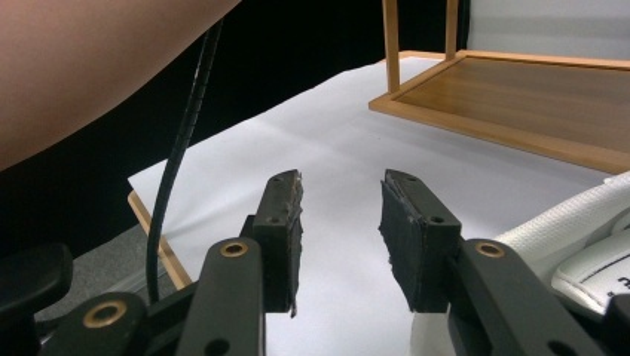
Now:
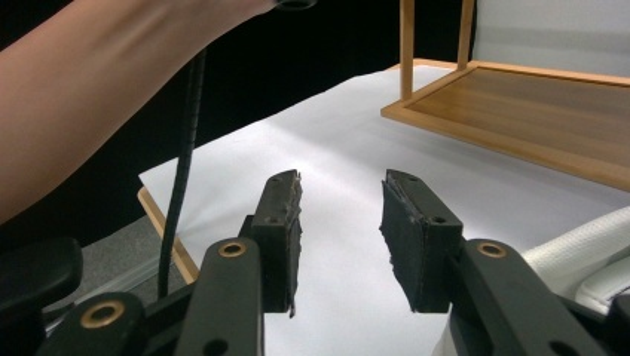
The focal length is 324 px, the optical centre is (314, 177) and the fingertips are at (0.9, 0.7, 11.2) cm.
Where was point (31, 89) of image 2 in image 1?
out of view
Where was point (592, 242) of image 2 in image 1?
[561, 224]
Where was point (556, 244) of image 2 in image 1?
[526, 227]
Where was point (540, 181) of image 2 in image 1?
[526, 168]
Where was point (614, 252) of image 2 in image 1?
[588, 233]
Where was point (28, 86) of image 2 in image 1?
out of view
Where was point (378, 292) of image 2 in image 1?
[377, 292]
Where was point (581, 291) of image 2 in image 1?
[557, 275]
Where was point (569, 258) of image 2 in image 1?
[540, 242]
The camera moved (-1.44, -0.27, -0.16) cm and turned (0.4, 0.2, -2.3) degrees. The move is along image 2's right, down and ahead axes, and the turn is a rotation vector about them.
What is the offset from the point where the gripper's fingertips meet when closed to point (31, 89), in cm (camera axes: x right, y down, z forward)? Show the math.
Same point in image 1: out of view, so can't triangulate
Estimated depth: about 18.5 cm
Right of the camera: about -16.3 cm
Down from the camera: about -5.1 cm
Offset = (right, down, depth) - fingertips = (-16.3, -5.1, 18.5) - (0.9, 0.7, 11.2) = (-17.2, -5.8, 7.3) cm
Between the fingers? no
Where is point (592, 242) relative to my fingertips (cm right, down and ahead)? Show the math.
Same point in image 1: (561, 224)
Lens distortion: small
With the camera's turn undone = (561, 224) rotated by (-0.4, -0.2, 2.3) degrees = (557, 236)
Disparity in x = 557 - 592 = -35 px
Pixels from centre = 557 - 314 = 243 px
Depth = (focal length * move right - pixels from centre * move ahead) / disparity = (324 * (-1.44) - 243 * (-0.16)) / (-35) = (-466.56 - (-38.88)) / (-35) = -427.68 / (-35) = 12.2 cm
Right of the camera = (x - centre x) * depth / focal length = (592 - 314) * 12.2 / 324 = 10.5 cm
Down from the camera = (y - centre y) * depth / focal length = (242 - 177) * 12.2 / 324 = 2.4 cm
Offset = (right, down, depth) - fingertips = (10.5, 2.4, 12.2) - (0.9, 0.7, 11.2) = (9.6, 1.7, 1.0) cm
Between the fingers? no
